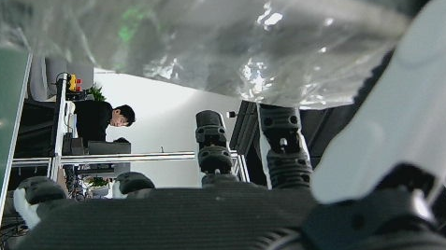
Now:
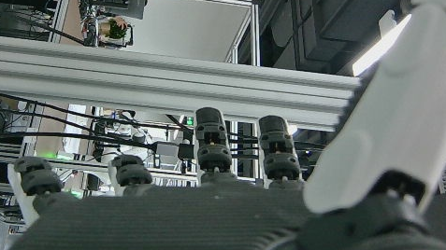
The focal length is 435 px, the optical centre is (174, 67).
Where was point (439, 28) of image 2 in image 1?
moved
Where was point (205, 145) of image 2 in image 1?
on the gripper
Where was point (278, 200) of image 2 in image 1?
on the gripper
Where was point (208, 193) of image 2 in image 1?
on the gripper
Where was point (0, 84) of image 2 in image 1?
out of view
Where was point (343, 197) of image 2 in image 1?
on the gripper
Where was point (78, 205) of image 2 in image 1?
on the gripper
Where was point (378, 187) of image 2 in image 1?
on the gripper
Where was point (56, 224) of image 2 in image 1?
on the gripper
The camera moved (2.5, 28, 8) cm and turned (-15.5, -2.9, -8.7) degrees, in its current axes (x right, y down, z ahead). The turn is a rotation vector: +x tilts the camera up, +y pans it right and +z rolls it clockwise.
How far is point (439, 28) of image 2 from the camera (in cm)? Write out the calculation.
Same point in image 1: it moved, so can't triangulate
Estimated depth ~ 8.0 cm
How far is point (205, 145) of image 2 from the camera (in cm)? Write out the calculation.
Same point in image 1: it moves with the camera, so can't triangulate
Estimated depth ~ 22.6 cm
